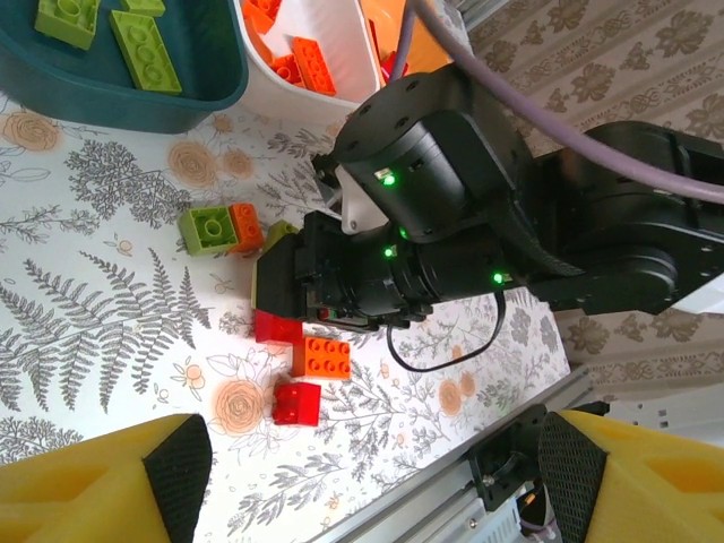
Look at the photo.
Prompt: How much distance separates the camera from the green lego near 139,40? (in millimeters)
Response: 332

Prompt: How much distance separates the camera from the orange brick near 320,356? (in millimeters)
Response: 366

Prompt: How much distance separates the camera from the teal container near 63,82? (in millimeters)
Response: 241

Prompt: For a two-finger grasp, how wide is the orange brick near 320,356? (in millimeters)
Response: 32

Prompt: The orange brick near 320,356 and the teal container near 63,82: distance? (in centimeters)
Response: 25.1

